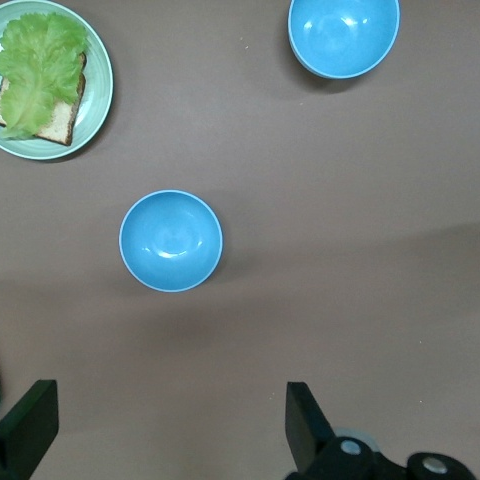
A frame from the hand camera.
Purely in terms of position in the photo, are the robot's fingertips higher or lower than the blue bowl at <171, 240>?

lower

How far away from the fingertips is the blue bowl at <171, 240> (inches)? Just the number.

15.5

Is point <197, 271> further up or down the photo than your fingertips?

up

